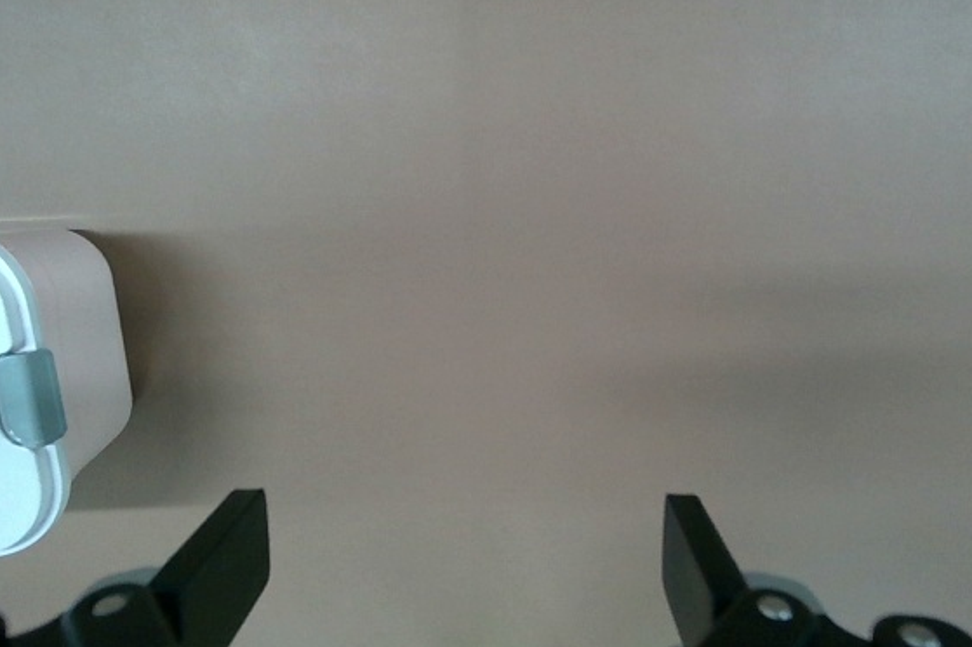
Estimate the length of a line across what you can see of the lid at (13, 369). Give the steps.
Real span ≈ 20.6 cm
Edge pixels: (13, 260), (13, 552)
Span in pixels = 552 − 260 = 292 px
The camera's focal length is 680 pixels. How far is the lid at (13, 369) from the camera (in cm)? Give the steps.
Distance from the camera = focal length × real span / span in pixels = 680 × 20.6 / 292 = 48.0 cm
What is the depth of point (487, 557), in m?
0.63
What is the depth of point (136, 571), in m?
0.63
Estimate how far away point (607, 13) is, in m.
0.54
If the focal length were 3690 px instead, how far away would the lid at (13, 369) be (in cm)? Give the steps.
Distance from the camera = focal length × real span / span in pixels = 3690 × 20.6 / 292 = 260.3 cm
